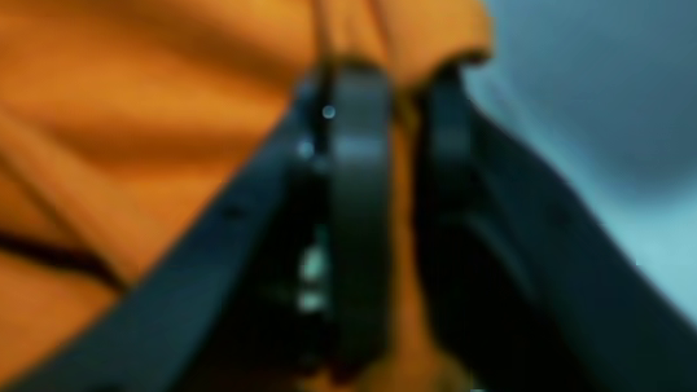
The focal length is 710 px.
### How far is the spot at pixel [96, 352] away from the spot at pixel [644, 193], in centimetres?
9.8

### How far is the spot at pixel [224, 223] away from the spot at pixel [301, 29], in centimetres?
4.7

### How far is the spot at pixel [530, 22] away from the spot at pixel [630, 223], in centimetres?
4.2

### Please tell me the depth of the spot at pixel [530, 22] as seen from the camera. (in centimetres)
13.3

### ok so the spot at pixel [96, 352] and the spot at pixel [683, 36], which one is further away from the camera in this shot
spot at pixel [683, 36]

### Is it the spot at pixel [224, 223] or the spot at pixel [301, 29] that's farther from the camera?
spot at pixel [301, 29]

